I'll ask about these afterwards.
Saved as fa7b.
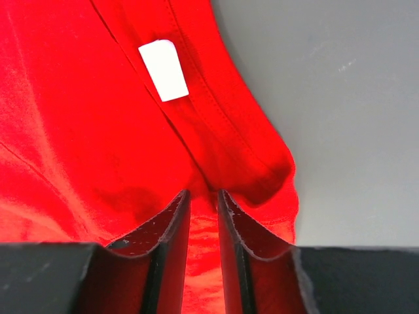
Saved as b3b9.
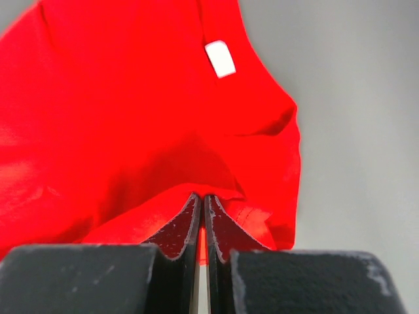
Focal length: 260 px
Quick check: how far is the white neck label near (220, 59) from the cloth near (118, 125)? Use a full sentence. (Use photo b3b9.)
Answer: Going straight from the white neck label near (220, 59) to the cloth near (118, 125) covers 4.1 inches.
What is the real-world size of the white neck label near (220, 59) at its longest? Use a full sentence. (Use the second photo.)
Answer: At full length, the white neck label near (220, 59) measures close to 1.1 inches.
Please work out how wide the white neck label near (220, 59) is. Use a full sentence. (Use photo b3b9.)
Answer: In reality, the white neck label near (220, 59) is 0.7 inches wide.
